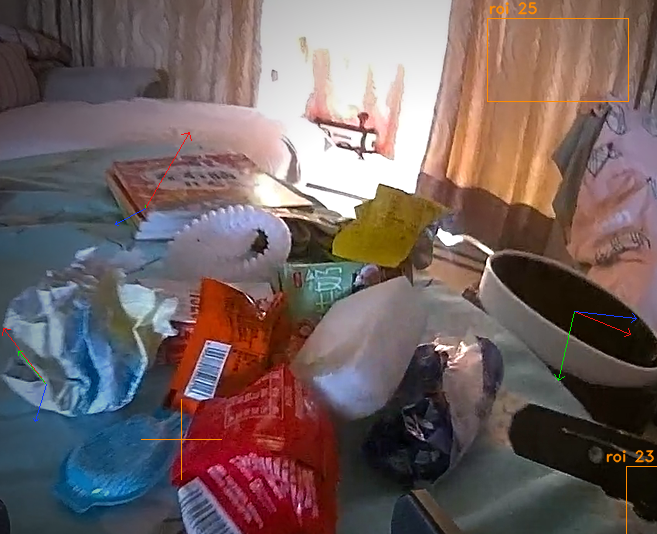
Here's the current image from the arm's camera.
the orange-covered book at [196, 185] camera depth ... 439 millimeters
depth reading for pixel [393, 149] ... 3321 millimeters
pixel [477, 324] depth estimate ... 353 millimeters
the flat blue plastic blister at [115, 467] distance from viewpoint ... 161 millimeters
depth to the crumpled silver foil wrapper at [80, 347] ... 173 millimeters
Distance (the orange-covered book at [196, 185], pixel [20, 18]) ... 2580 millimeters
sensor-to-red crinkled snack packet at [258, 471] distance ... 156 millimeters
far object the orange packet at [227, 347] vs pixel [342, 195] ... Pixel [342, 195]
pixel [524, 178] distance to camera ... 1931 millimeters
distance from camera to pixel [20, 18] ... 2027 millimeters
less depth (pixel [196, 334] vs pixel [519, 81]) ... Pixel [196, 334]
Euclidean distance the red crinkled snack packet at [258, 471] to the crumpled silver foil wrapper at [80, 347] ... 89 millimeters
